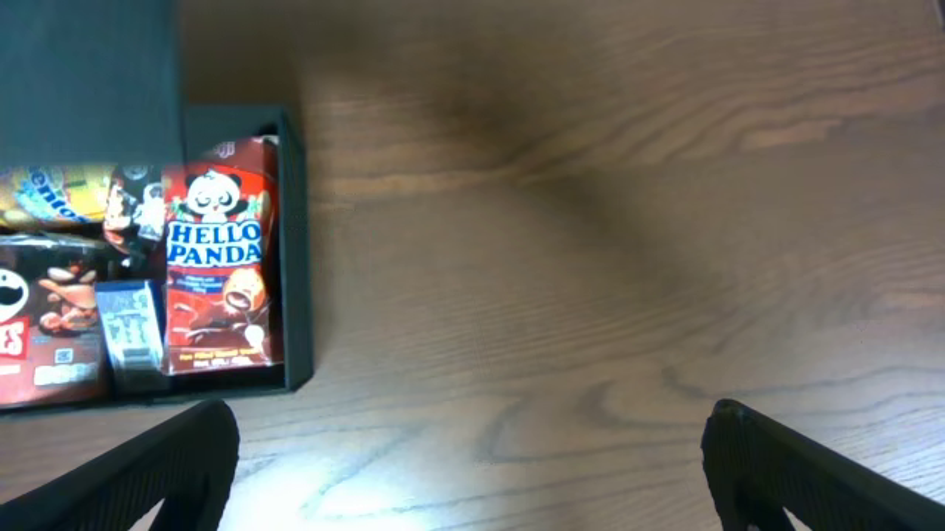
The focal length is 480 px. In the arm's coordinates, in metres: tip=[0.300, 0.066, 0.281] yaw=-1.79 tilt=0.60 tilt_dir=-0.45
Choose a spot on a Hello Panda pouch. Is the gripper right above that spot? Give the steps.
Hello Panda pouch: at (217, 191)
Going straight down, the gripper lands at: (412, 364)
Error right in the picture ~ -0.129 m
Error up in the picture ~ 0.112 m
Picture right, in the arm's axes = (cos(yaw), sin(yaw)) = (cos(-1.79), sin(-1.79)) = (-0.217, -0.976)
Picture up, in the arm's axes = (-sin(yaw), cos(yaw)) = (0.976, -0.217)
Move = error right * picture right + error up * picture up = -0.129 * (-0.217, -0.976) + 0.112 * (0.976, -0.217) = (0.137, 0.102) m
New position = tip + move = (0.300, 0.066) + (0.137, 0.102) = (0.437, 0.168) m
Length of the move = sqrt(0.137**2 + 0.102**2) = 0.171 m
Lined up (within 0.02 m)? 0.171 >= 0.02, so no
